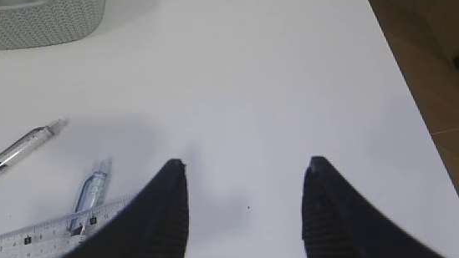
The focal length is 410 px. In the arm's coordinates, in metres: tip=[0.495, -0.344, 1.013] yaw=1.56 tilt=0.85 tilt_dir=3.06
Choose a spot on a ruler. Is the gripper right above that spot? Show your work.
Ruler: pixel (29, 245)
Where the gripper would land: (215, 231)
Error right in the picture ≈ -0.141 m
Error up in the picture ≈ -0.008 m
Picture right, in the arm's axes = (cos(yaw), sin(yaw)) = (cos(1.56), sin(1.56)) = (0.011, 1.000)
Picture up, in the arm's axes = (-sin(yaw), cos(yaw)) = (-1.000, 0.011)
Move = error right × picture right + error up × picture up = -0.141 × (0.011, 1.000) + (-0.008) × (-1.000, 0.011) = (0.006, -0.141) m
Target = tip + move = (0.495, -0.344) + (0.006, -0.141) = (0.501, -0.485) m
Length of the move = √(0.006² + (-0.141)²) = 0.141 m
Lined up (within 0.02 m)? 0.141 ≥ 0.02, so no
